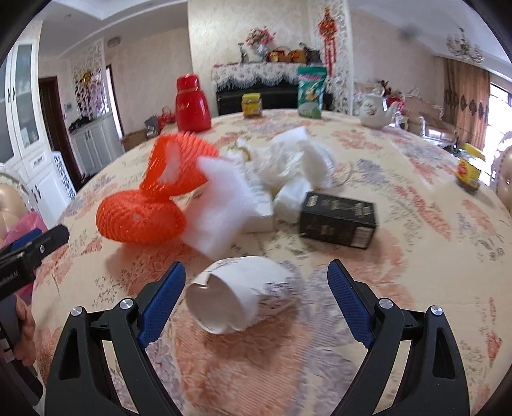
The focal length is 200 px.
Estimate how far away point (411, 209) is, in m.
0.242
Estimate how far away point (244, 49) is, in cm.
202.0
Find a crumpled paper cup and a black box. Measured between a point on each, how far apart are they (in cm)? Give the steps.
Crumpled paper cup: pixel (230, 298), depth ≈ 11.4 cm
Black box: pixel (338, 221), depth ≈ 18.9 cm
Gap in the image plane ≈ 10.7 cm
Depth gap = 18.9 − 11.4 = 7.5 cm
Straight-line distance = √(gap in the image plane² + depth gap²) = √(10.7² + 7.5²) = 13.1 cm
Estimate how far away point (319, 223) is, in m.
0.200
